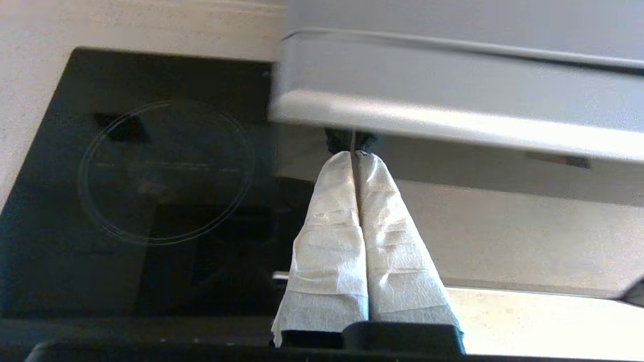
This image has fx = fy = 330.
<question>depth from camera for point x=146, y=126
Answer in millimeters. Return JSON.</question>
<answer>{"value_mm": 378}</answer>
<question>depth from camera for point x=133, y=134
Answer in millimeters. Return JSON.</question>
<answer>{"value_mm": 371}</answer>
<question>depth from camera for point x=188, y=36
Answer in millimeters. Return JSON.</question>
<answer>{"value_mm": 438}</answer>
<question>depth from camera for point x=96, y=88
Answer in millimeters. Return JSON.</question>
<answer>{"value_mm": 395}</answer>
